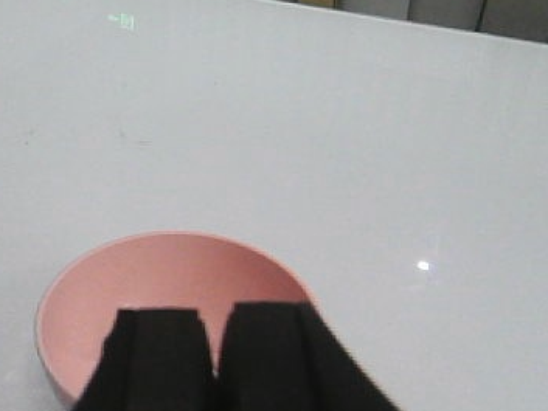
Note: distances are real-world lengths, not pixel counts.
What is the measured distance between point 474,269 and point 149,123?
286mm

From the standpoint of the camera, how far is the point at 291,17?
0.887m

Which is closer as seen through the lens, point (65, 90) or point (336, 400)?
point (336, 400)

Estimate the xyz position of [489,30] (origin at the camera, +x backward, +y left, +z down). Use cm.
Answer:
(-128.2, -35.1, -28.8)

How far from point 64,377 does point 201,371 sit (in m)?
0.270

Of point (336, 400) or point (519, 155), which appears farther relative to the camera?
point (519, 155)

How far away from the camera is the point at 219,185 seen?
574mm

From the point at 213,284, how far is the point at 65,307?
0.281 ft

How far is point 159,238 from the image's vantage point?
42.2 centimetres

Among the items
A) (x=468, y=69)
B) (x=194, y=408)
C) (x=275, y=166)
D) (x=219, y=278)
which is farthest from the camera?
(x=468, y=69)

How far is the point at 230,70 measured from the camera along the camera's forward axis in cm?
75.0

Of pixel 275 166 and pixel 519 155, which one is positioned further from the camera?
pixel 519 155

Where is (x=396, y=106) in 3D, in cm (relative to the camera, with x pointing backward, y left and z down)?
(-72.1, -11.3, -9.3)

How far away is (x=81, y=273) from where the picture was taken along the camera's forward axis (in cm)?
39.7

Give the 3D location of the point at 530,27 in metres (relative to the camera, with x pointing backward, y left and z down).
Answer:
(-1.248, -0.402, -0.284)

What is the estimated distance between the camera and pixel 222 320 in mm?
427

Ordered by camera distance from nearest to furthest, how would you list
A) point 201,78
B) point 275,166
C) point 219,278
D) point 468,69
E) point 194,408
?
point 194,408, point 219,278, point 275,166, point 201,78, point 468,69

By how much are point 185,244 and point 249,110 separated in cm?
27.5

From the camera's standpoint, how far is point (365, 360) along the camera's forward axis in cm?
43.9

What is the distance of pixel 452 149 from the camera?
2.164 feet

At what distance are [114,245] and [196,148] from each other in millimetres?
219

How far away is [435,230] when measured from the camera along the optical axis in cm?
55.8

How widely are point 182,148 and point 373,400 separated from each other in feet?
1.743
